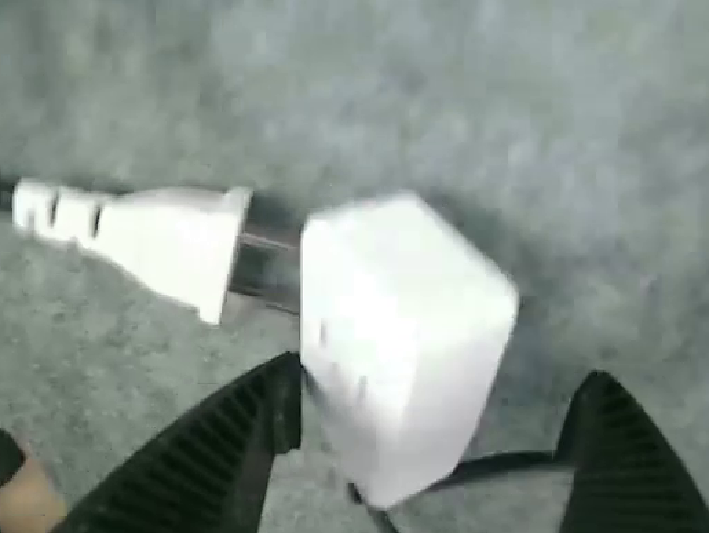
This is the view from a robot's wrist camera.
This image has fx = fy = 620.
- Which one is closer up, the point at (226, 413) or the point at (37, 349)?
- The point at (226, 413) is closer to the camera.
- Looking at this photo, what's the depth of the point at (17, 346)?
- Roughly 13.5 centimetres from the viewpoint.
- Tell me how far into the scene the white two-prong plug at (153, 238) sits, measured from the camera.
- Roughly 10.8 centimetres.
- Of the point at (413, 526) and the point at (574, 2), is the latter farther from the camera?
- no
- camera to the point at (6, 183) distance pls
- 11.5 centimetres.
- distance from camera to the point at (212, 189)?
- About 11.2 centimetres.
